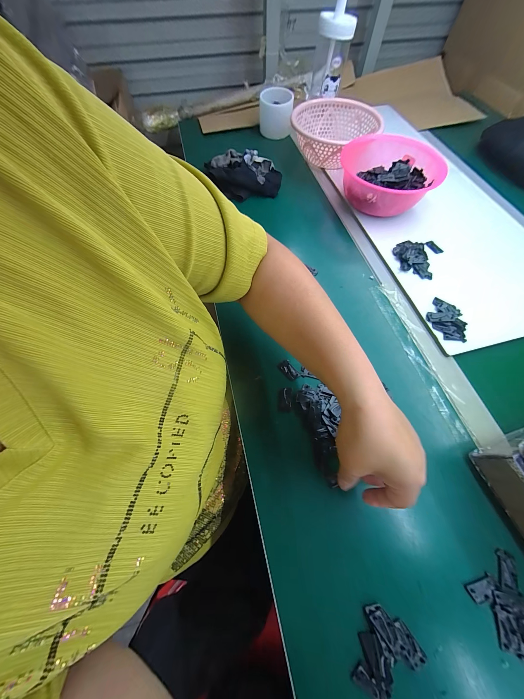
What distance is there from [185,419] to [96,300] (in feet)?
0.376

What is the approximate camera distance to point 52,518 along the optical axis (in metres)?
0.146

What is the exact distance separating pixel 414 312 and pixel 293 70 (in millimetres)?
833

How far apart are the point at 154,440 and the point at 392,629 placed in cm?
30.0

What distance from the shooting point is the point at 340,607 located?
0.245m

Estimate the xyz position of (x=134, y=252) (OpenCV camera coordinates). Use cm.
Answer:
(-9.0, -6.8, 16.2)

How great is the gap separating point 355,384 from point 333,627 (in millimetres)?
258

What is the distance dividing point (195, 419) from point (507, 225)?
2.295 ft

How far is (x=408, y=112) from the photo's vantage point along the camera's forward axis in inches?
27.54

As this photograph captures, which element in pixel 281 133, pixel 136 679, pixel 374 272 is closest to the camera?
pixel 136 679

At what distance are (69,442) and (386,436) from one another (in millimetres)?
240

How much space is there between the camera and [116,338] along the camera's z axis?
0.538 ft

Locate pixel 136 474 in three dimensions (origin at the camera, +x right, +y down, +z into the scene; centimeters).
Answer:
(-9.3, 9.4, 17.1)

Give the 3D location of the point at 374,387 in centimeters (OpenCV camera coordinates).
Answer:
(10.0, 3.4, 20.5)

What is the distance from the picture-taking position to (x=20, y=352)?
0.121m

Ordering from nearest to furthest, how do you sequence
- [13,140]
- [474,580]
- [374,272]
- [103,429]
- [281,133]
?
[13,140], [103,429], [474,580], [374,272], [281,133]

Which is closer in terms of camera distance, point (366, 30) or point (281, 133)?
point (281, 133)

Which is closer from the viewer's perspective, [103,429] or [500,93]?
[103,429]

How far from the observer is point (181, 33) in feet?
2.252

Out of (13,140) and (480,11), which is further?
(480,11)

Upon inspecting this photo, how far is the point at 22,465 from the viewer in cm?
13.5

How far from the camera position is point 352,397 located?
20.8 centimetres

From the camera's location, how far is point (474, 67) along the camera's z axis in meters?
0.800
